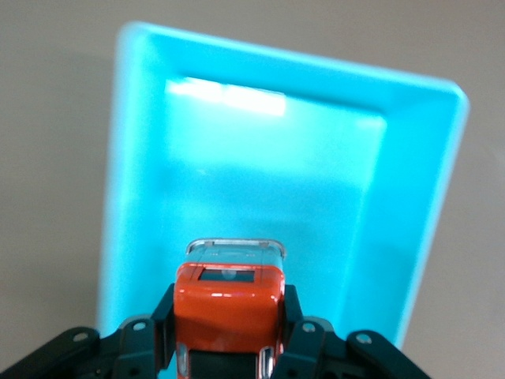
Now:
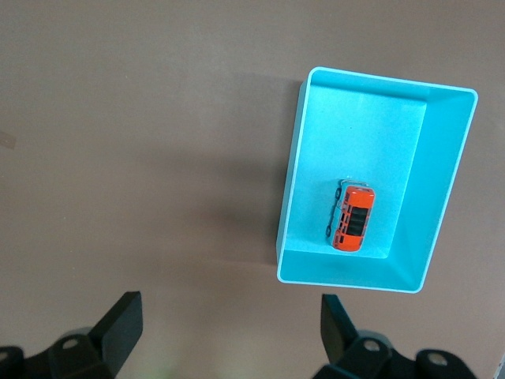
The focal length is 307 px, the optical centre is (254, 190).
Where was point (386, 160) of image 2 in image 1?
[319, 210]
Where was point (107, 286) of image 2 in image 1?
out of view
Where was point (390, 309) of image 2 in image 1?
out of view
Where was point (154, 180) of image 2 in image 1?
out of view
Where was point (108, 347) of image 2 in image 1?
on the gripper
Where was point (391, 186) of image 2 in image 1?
[329, 252]
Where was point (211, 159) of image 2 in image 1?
[26, 196]
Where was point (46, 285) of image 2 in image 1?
out of view
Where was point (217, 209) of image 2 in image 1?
[40, 279]
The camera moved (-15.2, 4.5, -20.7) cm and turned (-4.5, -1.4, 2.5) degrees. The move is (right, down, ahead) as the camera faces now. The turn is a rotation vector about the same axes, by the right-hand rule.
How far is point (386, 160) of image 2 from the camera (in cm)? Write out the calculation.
Match in image 1: (319, 210)
Lens distortion: small
With the camera's turn undone = (319, 210) rotated by (4.5, 1.4, -2.5) degrees = (327, 183)
Parallax in x = 327 − 386 = -59 px
Pixels from centre = 327 − 254 = 73 px
Depth = (focal length × move right − pixels from centre × move ahead) ÷ parallax = (307 × (-15.2) − 73 × (-20.7)) ÷ (-59) = (-4666.4 − (-1511.1)) ÷ (-59) = -3155.3 ÷ (-59) = 53.5 cm
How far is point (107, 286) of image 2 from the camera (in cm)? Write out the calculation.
Match in image 1: out of view, so can't triangulate
Depth by eye ≈ 57.2 cm
